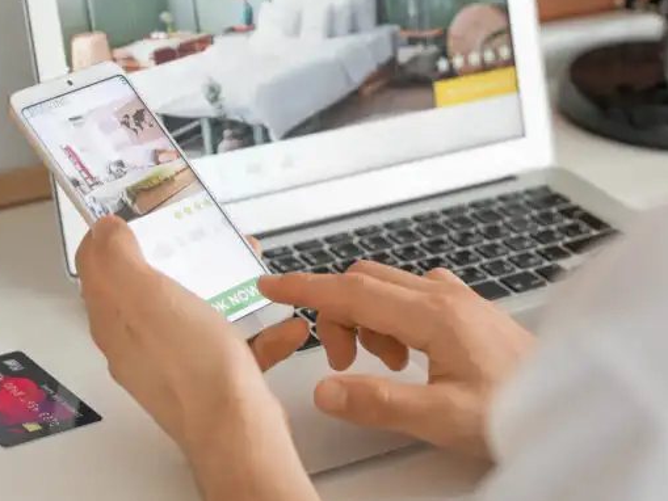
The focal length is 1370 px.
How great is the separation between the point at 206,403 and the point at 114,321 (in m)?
0.10

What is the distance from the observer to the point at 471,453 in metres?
0.78

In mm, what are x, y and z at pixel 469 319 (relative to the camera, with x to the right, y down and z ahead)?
(79, 40, 801)

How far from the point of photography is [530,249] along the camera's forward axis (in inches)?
40.5

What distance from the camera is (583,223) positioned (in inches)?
42.1

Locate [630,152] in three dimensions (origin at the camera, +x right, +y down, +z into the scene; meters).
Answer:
(0.27, -0.09, 1.22)

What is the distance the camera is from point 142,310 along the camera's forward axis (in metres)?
0.79

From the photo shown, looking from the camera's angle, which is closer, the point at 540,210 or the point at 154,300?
the point at 154,300

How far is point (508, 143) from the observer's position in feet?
3.76

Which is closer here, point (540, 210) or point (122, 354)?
point (122, 354)

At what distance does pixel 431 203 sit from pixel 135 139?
0.29 metres

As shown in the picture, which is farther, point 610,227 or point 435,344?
point 610,227

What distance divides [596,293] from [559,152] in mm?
825

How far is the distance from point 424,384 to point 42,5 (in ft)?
1.34

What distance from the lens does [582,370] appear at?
408 millimetres

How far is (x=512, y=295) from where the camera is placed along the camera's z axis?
96 cm

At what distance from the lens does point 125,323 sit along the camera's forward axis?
80 cm

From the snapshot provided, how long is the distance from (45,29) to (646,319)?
68 centimetres

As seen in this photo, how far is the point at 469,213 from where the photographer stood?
1.10m

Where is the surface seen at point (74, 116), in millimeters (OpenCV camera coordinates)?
(-172, -89, 912)

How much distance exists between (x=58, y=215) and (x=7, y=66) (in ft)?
0.70
